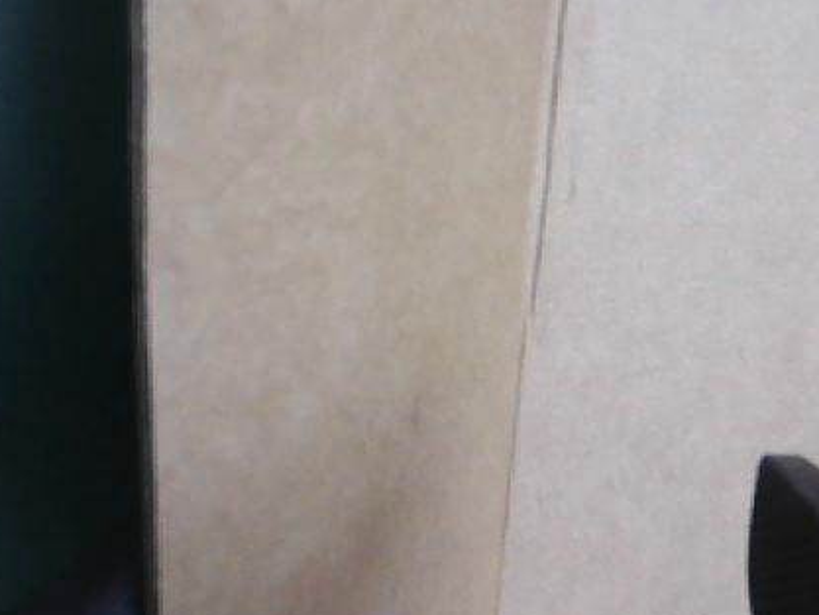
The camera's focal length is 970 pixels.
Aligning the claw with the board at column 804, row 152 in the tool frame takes 69 mm right and 23 mm up.
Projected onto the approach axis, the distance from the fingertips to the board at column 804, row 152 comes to 105 mm.
